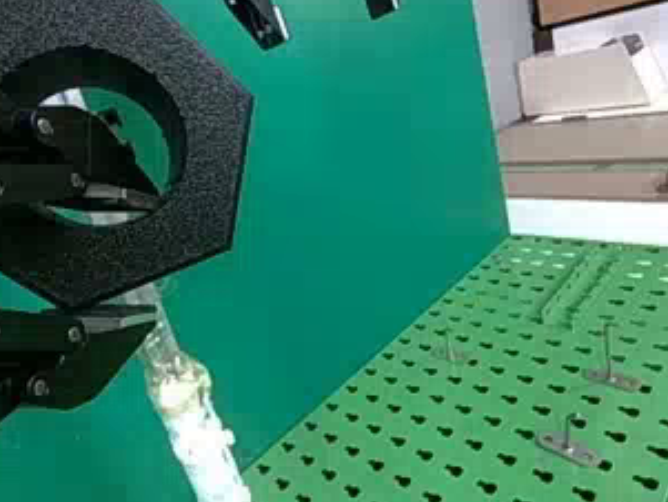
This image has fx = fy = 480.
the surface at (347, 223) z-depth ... 83.5 centimetres
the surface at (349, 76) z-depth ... 80.6 centimetres
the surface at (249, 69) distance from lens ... 69.2 centimetres
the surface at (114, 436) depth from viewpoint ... 61.8 centimetres
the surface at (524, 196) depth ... 170.2 centimetres
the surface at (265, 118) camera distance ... 71.6 centimetres
